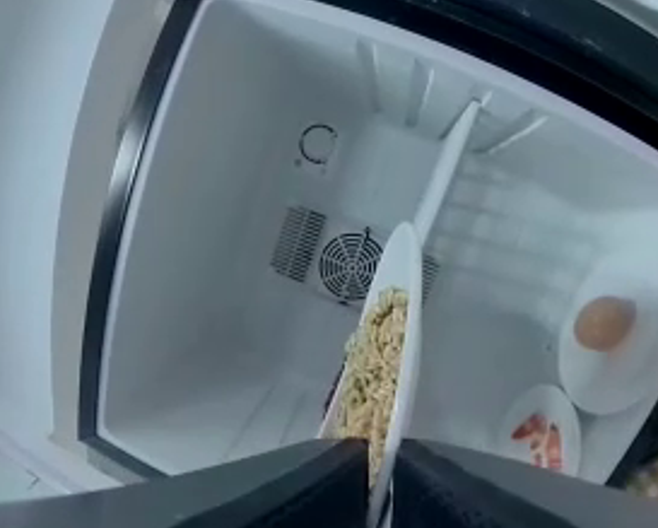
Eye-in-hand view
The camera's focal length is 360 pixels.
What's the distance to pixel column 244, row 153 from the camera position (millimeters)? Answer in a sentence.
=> In camera coordinates, pixel column 244, row 153 has a depth of 350 mm.
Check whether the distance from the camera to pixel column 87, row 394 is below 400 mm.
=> Yes.
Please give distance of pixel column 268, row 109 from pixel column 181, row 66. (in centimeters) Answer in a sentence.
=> A straight line from pixel column 268, row 109 to pixel column 181, row 66 would be 13.0 cm long.
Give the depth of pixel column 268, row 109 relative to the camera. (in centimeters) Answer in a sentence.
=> Pixel column 268, row 109 lies at roughly 34.9 cm from the camera.
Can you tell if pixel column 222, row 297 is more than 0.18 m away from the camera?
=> Yes.
